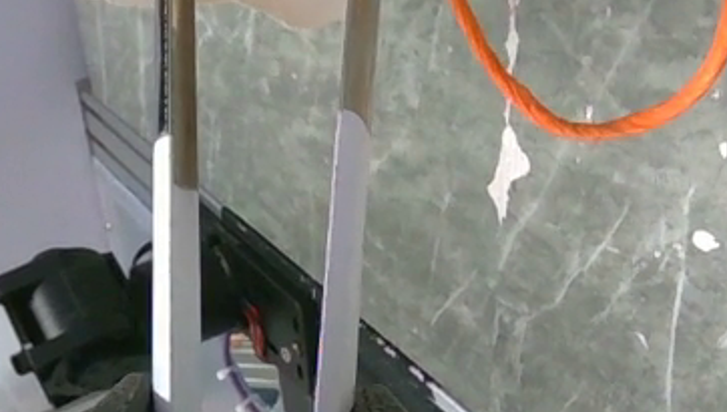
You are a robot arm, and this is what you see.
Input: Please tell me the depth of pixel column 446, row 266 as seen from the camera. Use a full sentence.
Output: Pixel column 446, row 266 appears at a camera distance of 14.8 inches.
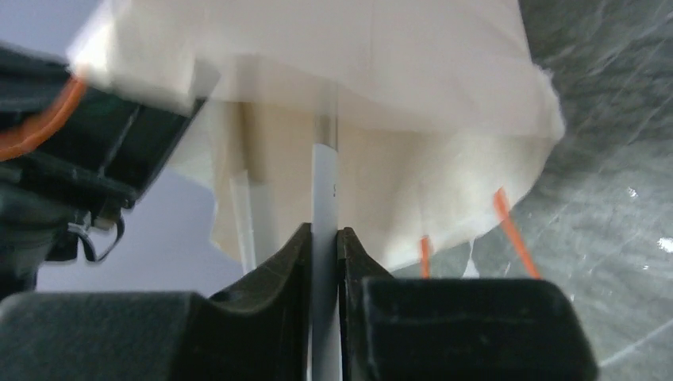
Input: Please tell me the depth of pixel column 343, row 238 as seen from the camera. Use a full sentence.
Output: Pixel column 343, row 238 appears at a camera distance of 4.7 inches.
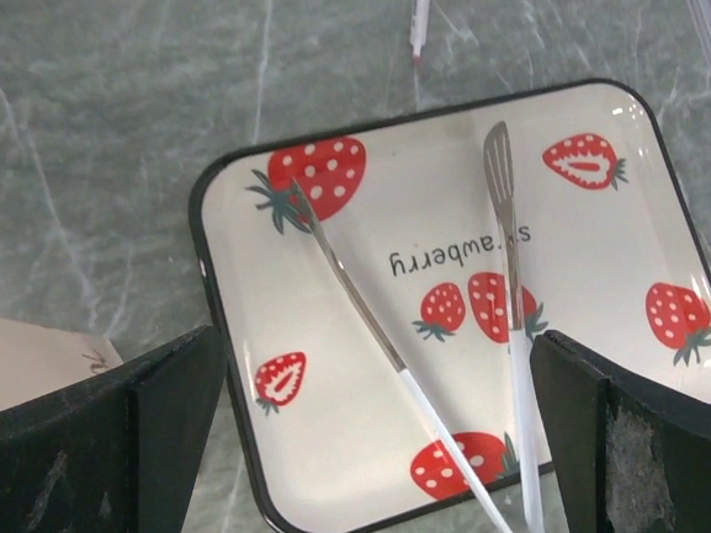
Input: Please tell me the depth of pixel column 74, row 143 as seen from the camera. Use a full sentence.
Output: Pixel column 74, row 143 appears at a camera distance of 15.2 inches.
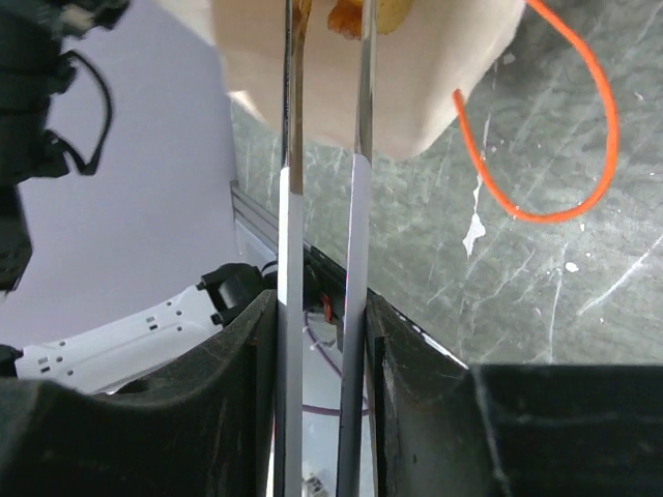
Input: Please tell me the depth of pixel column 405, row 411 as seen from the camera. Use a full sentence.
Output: Pixel column 405, row 411 appears at a camera distance of 2.7 inches.
